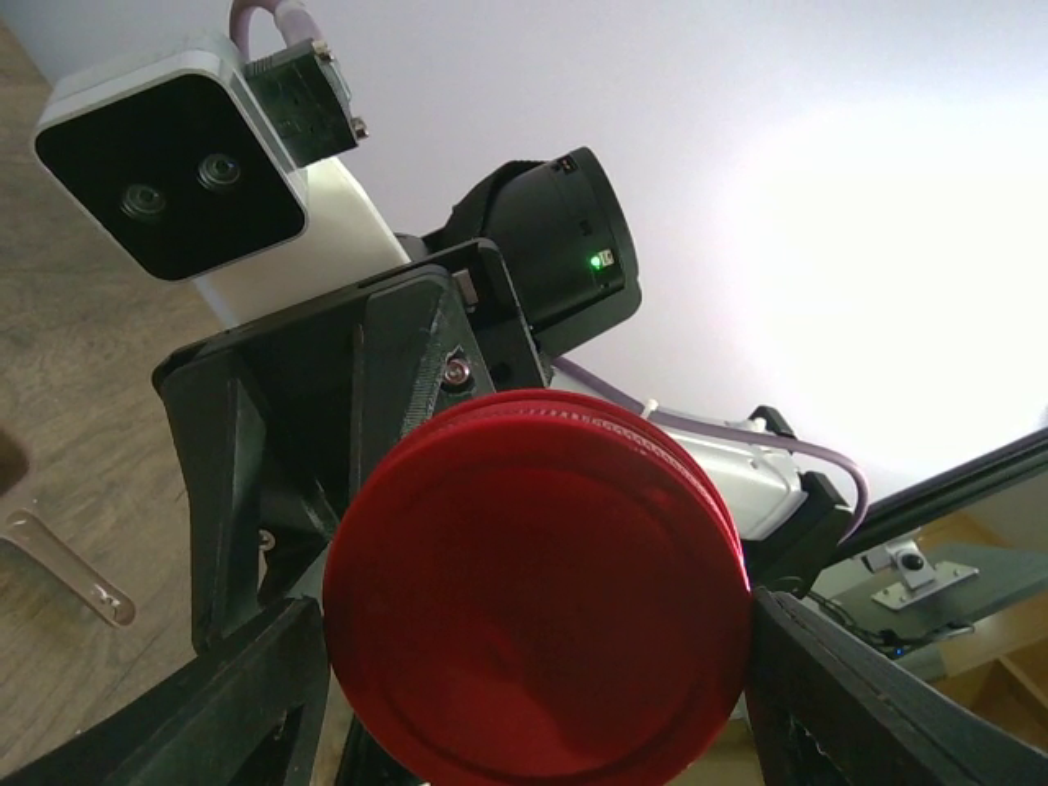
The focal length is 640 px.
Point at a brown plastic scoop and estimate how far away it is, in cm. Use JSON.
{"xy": [23, 531], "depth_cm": 35.3}
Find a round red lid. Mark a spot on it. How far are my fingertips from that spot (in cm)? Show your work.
Where the fingertips would meet: pixel (534, 632), depth: about 9.5 cm
Round red lid: pixel (536, 590), depth: about 8.7 cm
Ahead = object depth - fingertip depth = 8.7 - 9.5 = -0.8 cm
Right of the fingertips: about 0.0 cm
Down from the fingertips: about -0.9 cm
Straight-line distance = sqrt(ahead^2 + right^2 + down^2) = sqrt((-0.8)^2 + 0.0^2 + (-0.9)^2) = 1.2 cm
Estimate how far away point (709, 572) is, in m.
0.09
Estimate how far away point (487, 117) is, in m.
0.68
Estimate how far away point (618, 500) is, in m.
0.09
